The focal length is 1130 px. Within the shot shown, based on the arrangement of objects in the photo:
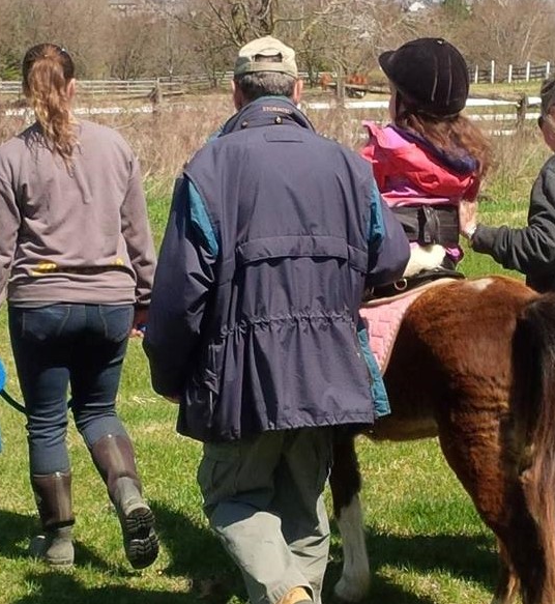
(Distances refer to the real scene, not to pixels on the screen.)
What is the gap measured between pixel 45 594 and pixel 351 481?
1.39 m

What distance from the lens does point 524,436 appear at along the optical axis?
3.90 meters

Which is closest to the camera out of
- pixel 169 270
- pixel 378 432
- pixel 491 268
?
pixel 169 270

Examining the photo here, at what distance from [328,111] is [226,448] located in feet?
52.6

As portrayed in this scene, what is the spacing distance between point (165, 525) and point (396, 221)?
252 cm

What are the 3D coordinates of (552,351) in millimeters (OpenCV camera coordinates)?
(914, 165, 3746)

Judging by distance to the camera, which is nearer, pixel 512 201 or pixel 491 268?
pixel 491 268

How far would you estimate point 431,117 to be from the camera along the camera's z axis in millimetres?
4208

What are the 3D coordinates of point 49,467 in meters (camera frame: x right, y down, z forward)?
(-1.01, 0.73, 5.02)

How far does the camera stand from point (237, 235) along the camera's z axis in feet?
11.8

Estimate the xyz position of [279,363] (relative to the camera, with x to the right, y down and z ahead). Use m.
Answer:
(0.01, 0.19, 3.59)

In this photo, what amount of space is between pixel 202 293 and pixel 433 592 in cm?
198

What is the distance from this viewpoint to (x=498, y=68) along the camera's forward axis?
54.3 m

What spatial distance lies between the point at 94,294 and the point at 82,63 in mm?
40587

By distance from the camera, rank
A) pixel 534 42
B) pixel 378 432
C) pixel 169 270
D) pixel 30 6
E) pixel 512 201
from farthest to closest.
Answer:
pixel 534 42
pixel 30 6
pixel 512 201
pixel 378 432
pixel 169 270

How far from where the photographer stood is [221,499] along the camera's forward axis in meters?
3.93

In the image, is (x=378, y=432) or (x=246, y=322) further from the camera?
(x=378, y=432)

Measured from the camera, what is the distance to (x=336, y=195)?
3.66 meters

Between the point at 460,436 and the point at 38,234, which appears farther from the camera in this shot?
the point at 38,234

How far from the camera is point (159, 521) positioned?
5794mm

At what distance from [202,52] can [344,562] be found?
24439mm

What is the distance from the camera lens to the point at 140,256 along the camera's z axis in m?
5.06

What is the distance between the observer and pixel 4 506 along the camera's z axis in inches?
239
